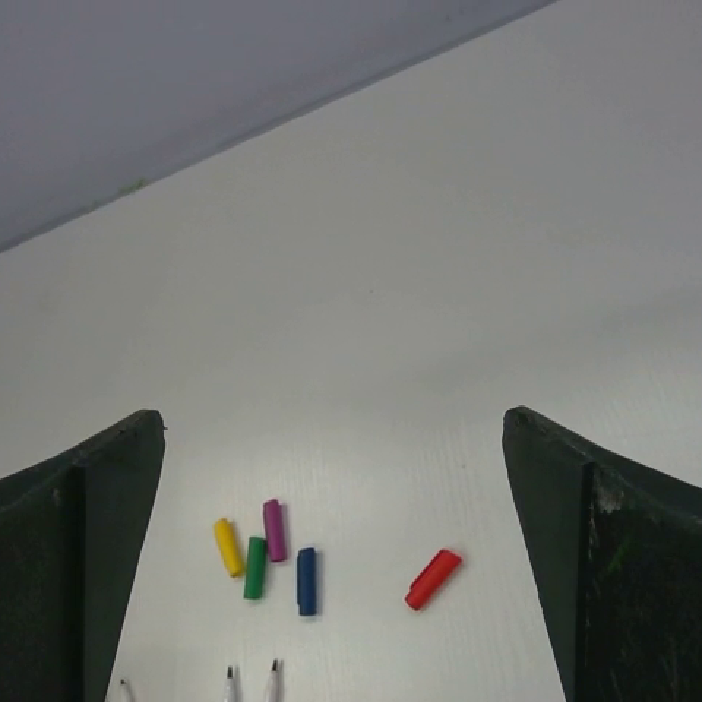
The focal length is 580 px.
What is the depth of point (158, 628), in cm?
41.2
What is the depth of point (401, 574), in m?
0.360
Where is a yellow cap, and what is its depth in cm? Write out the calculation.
Pixel: (233, 562)
Edges: (219, 519), (238, 575)
Apparent size = sqrt((238 - 219)**2 + (575 - 519)**2) = 59 px
Physical size ~ 4.2 cm
Depth = focal length * physical size / apparent size = 580 * 4.2 / 59 = 41.3 cm
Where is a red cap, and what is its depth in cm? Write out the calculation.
Pixel: (445, 562)
Edges: (410, 604), (453, 553)
Apparent size = sqrt((453 - 410)**2 + (604 - 553)**2) = 67 px
Physical size ~ 4.0 cm
Depth = focal length * physical size / apparent size = 580 * 4.0 / 67 = 34.6 cm
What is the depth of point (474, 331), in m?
0.409
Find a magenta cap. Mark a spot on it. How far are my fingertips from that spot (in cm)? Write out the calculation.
Where the fingertips would meet: pixel (331, 419), depth ~ 15.0 cm
Magenta cap: pixel (272, 508), depth ~ 40.7 cm
Forward = object depth - fingertip depth = 40.7 - 15.0 = 25.7 cm
Right of the fingertips ~ -4.4 cm
Down from the fingertips ~ 9.0 cm
Total distance = sqrt(forward**2 + right**2 + down**2) = sqrt(25.7**2 + (-4.4)**2 + 9.0**2) = 27.6 cm
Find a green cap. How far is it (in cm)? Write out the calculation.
Pixel: (256, 544)
Edges: (253, 599), (259, 536)
Apparent size = sqrt((259 - 253)**2 + (599 - 536)**2) = 63 px
Physical size ~ 4.1 cm
Depth = focal length * physical size / apparent size = 580 * 4.1 / 63 = 37.7 cm
